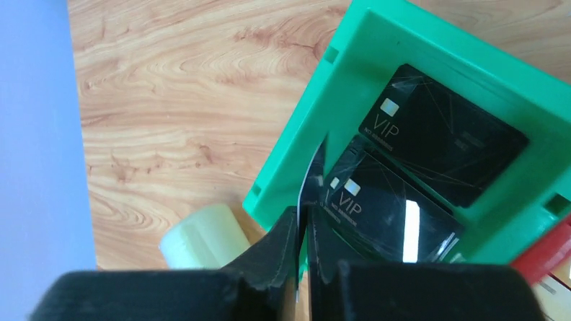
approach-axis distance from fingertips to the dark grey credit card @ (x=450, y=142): 5.7 cm
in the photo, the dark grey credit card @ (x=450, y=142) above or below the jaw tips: above
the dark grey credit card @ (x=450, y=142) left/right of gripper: right
